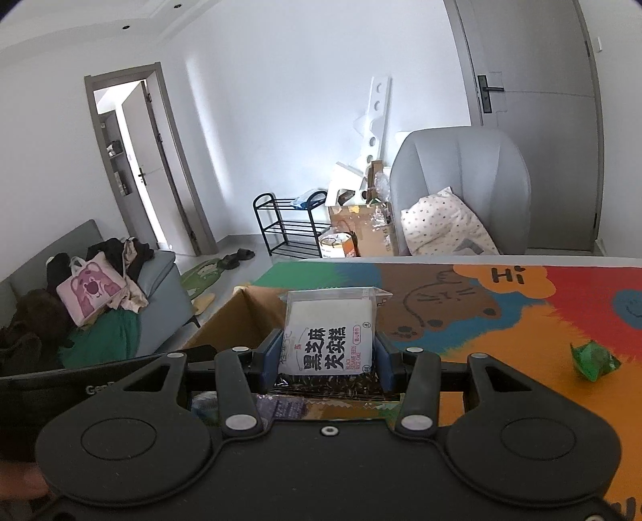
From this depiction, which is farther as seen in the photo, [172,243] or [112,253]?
[172,243]

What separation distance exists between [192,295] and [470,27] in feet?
8.78

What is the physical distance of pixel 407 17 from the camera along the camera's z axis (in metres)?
1.31

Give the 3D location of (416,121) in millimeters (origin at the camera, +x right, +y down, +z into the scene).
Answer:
(537, -887, 1656)

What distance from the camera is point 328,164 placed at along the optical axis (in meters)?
2.08

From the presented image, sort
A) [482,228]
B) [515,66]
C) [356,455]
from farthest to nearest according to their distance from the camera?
[515,66], [482,228], [356,455]

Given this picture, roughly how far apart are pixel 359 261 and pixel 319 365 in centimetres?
43.2

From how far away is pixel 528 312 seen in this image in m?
0.32

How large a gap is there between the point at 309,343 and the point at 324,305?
2.1cm

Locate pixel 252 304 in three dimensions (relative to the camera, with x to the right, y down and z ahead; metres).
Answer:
(-0.086, 0.045, 0.324)

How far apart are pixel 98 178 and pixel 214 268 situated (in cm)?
131.3

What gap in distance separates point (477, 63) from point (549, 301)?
1645 mm

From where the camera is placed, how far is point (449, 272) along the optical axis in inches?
17.37

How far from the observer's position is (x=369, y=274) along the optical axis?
0.49 m

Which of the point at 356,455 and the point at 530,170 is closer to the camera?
the point at 356,455

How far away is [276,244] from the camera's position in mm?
2626

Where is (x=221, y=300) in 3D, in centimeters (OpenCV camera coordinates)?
(-76.7, 26.0, 201.9)

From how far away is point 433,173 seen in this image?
3.096 ft

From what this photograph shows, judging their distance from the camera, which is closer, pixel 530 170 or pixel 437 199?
pixel 437 199

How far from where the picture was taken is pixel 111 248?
1462mm

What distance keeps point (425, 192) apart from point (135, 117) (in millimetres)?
3047

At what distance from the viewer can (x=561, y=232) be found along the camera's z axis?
153.1cm

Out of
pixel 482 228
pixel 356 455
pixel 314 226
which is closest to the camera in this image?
pixel 356 455
